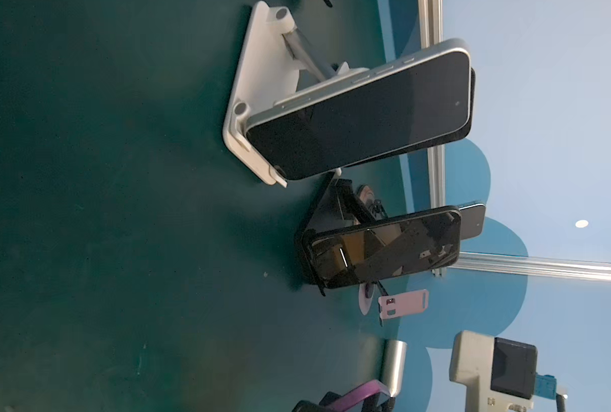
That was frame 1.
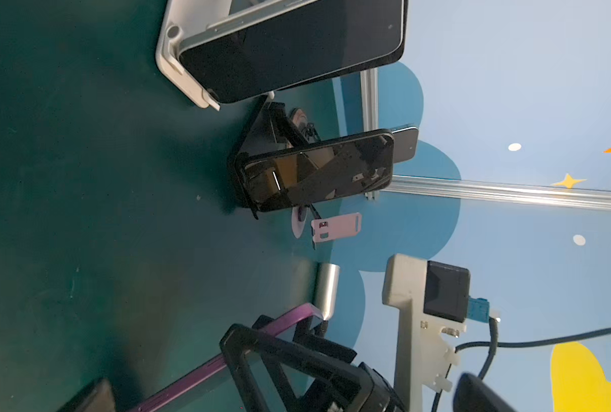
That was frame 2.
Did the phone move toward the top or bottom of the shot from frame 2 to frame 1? bottom
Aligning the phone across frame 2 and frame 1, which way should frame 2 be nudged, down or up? down
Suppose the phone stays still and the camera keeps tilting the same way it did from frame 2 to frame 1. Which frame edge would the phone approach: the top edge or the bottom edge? the bottom edge
